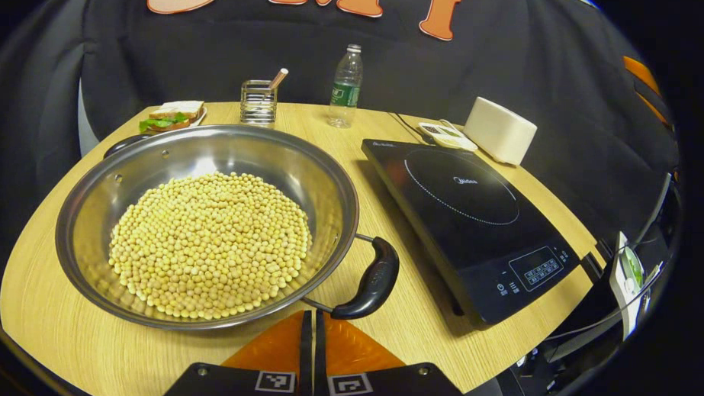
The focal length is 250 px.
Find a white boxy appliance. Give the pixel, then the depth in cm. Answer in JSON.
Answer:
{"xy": [499, 130], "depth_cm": 58.5}

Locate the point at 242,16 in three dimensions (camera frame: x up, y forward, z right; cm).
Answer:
(62.4, 47.7, -29.8)

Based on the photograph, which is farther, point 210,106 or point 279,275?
point 210,106

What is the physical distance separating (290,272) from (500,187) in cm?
37.5

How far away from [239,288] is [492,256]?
9.77 inches

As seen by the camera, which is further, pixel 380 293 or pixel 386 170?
pixel 386 170

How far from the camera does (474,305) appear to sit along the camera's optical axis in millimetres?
171

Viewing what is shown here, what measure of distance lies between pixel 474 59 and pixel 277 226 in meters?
1.009

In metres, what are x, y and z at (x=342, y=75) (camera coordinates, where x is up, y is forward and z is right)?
(0.311, 0.486, -0.011)

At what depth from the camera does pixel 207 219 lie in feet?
0.712

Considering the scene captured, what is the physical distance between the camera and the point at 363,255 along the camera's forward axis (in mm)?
262

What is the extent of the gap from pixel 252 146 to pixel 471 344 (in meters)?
0.369

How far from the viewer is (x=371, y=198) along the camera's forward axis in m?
0.356

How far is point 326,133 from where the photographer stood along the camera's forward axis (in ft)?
1.704

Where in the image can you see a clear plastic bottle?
(345, 87)

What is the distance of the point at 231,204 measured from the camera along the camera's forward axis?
9.47 inches

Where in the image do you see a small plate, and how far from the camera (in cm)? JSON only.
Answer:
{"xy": [203, 115], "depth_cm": 46.4}

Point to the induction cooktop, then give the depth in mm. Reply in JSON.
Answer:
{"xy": [474, 214], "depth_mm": 287}

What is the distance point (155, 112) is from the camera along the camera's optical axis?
353 mm

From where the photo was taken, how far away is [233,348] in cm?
14.3

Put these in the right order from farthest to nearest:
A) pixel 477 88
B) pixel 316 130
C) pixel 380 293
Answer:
1. pixel 477 88
2. pixel 316 130
3. pixel 380 293
